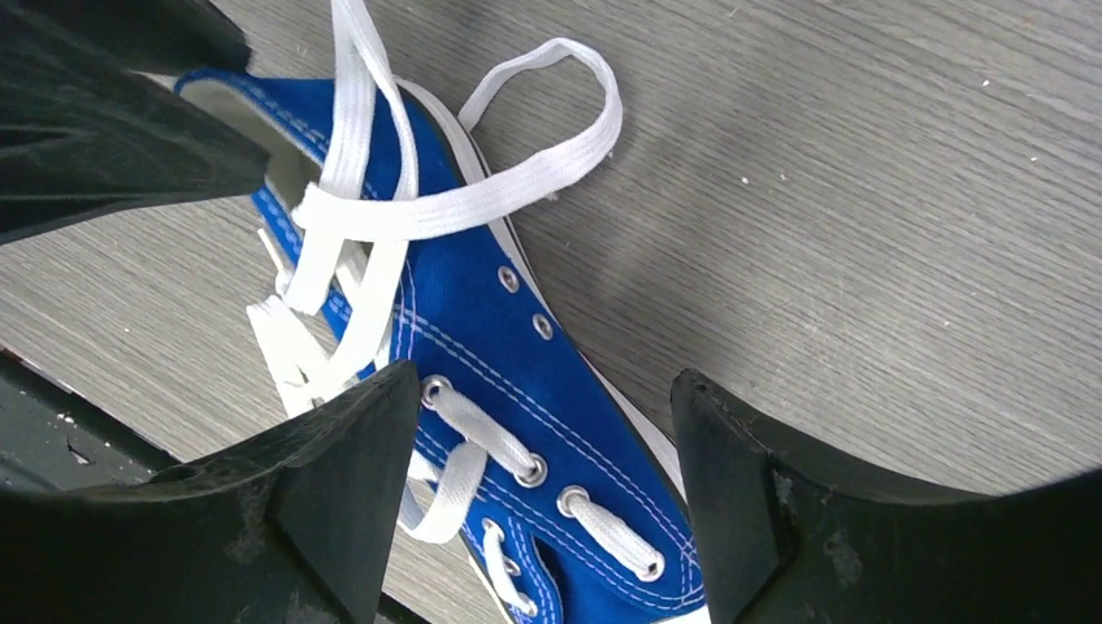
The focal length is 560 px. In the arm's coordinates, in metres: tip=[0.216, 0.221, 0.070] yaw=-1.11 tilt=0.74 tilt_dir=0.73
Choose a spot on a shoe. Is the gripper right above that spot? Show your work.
Shoe: pixel (545, 460)
Spot straight below the gripper: (557, 362)
Offset right in the picture ≈ -0.001 m
Offset up in the picture ≈ -0.027 m
Picture right, in the arm's axes = (cos(yaw), sin(yaw)) = (cos(-1.11), sin(-1.11)) = (0.445, -0.896)
Picture up, in the arm's axes = (-sin(yaw), cos(yaw)) = (0.896, 0.445)
Move = offset right × picture right + offset up × picture up = -0.001 × (0.445, -0.896) + (-0.027) × (0.896, 0.445) = (-0.025, -0.011) m
Goal = tip + move = (0.216, 0.221) + (-0.025, -0.011) = (0.191, 0.210) m
Length of the move = √((-0.025)² + (-0.011)²) = 0.027 m
Lined up (within 0.02 m)? 0.027 ≥ 0.02, so no
